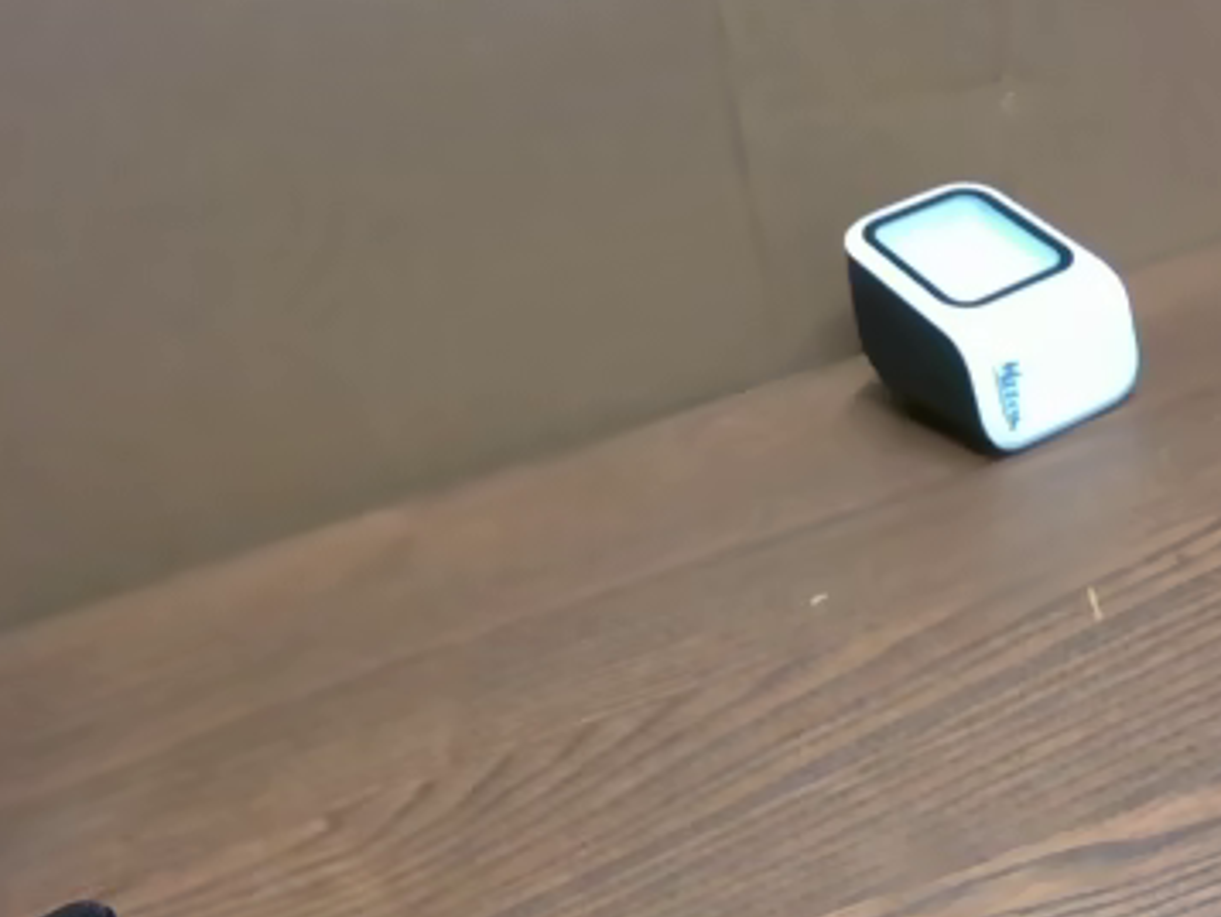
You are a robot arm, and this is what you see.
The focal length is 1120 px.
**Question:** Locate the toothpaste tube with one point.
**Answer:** Not visible

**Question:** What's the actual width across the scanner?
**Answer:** ~11.5 centimetres

